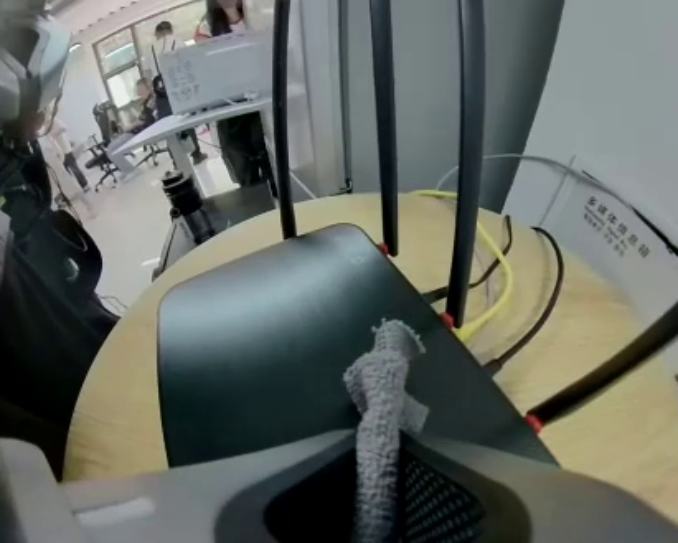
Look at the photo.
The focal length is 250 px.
Pick the farther one: the spot at pixel column 391, row 141 or the cloth at column 381, row 390. spot at pixel column 391, row 141
Guess how far the spot at pixel column 192, row 345 is from the lens. (Unit: cm) Digits only. 14.3
Looking at this photo, what's the depth of the spot at pixel column 512, row 243 (cm)? Digits only. 25.1
